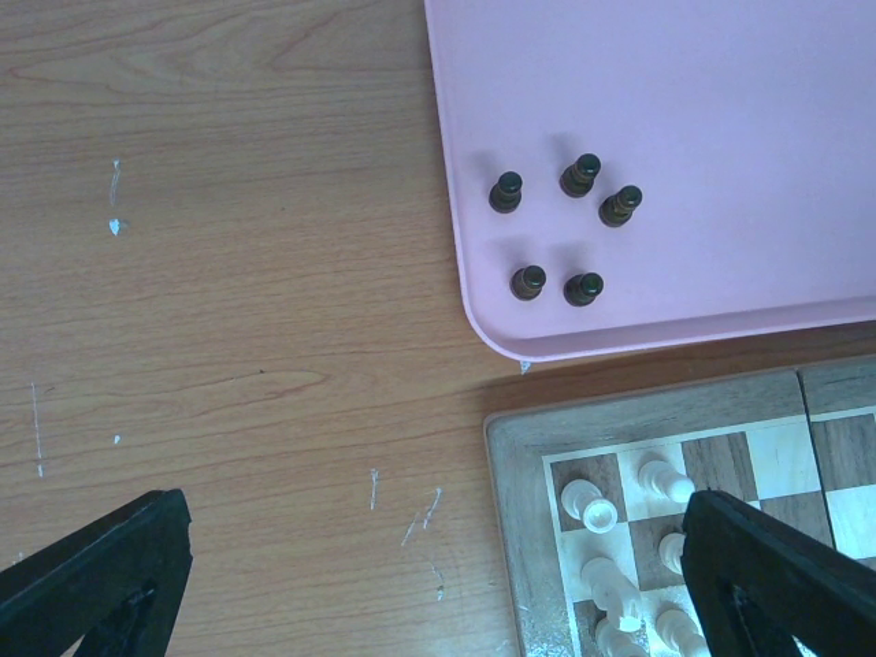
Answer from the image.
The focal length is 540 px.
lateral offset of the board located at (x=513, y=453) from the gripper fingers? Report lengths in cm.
3.4 centimetres right to line up with the board located at (x=513, y=453).
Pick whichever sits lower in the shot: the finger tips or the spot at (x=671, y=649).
In the shot, the spot at (x=671, y=649) appears lower than the finger tips.
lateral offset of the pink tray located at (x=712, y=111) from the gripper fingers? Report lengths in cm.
14.1 centimetres right to line up with the pink tray located at (x=712, y=111).
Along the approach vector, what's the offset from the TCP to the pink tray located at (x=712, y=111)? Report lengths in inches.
The pink tray located at (x=712, y=111) is 8.8 inches ahead.
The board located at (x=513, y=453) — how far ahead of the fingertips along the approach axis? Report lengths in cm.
12.1 centimetres along the approach axis.
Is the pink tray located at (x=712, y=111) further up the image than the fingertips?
Yes.
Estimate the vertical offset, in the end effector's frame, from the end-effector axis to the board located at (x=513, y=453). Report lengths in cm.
The gripper's vertical error to the board located at (x=513, y=453), expressed in its own frame, is 7.8 centimetres down.
